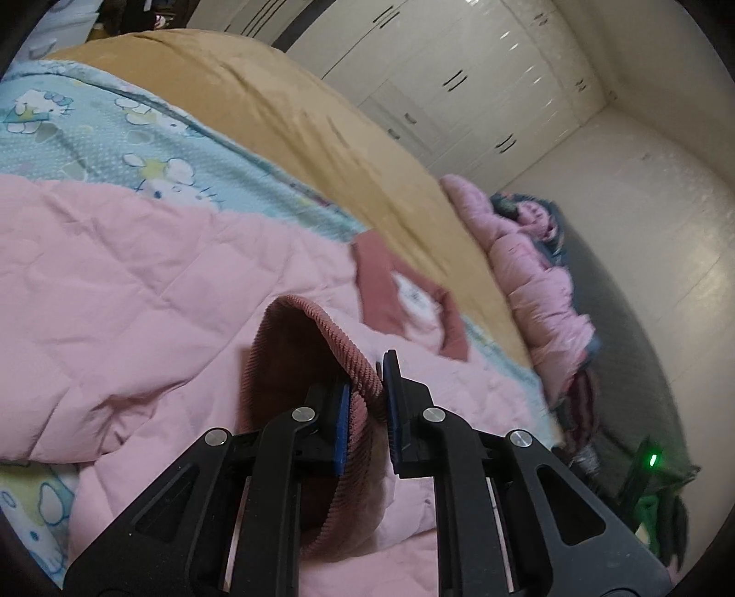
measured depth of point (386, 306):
0.290 m
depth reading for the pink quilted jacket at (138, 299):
0.116 m
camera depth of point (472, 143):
2.203 m
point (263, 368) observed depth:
0.136 m
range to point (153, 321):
0.117 m
